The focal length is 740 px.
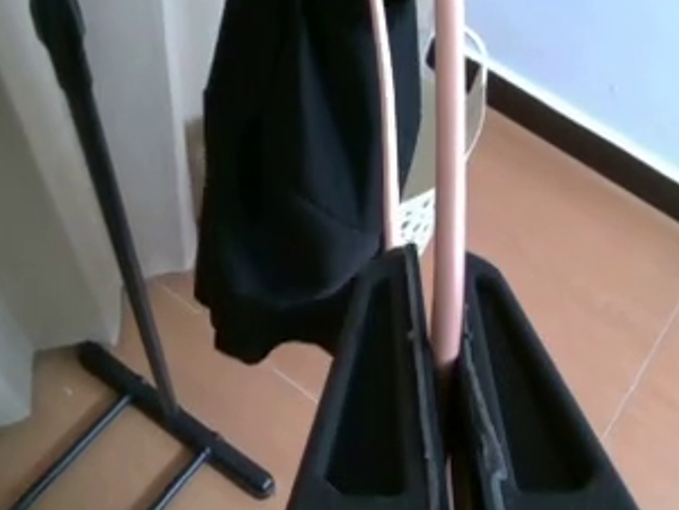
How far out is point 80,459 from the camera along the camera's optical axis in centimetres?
117.8

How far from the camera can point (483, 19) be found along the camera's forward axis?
63.54 inches

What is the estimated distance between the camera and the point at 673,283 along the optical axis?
4.895 ft

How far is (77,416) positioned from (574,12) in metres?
1.194

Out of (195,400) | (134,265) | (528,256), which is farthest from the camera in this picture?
(528,256)

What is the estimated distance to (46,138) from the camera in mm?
900

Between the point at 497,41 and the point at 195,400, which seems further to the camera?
the point at 497,41

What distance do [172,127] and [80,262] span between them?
231 mm

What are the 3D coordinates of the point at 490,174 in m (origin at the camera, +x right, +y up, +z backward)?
(0.330, 0.175, -1.623)

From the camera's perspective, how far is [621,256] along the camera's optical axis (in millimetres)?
1524

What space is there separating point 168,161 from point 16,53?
0.333 metres

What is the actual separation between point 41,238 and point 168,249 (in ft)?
1.101

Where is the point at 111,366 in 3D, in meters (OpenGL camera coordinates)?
(-0.386, -0.190, -1.255)

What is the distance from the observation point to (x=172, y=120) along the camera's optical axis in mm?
1064

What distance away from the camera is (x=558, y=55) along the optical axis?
1553mm

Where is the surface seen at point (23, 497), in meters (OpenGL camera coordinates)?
(-0.486, -0.373, -1.125)

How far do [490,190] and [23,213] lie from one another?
97.8cm

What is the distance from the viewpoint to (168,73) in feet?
3.245

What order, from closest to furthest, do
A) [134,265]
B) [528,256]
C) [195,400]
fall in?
[134,265]
[195,400]
[528,256]

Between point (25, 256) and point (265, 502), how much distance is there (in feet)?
1.707

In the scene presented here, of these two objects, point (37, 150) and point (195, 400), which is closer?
point (37, 150)

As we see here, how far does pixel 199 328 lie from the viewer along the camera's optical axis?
1.334 metres
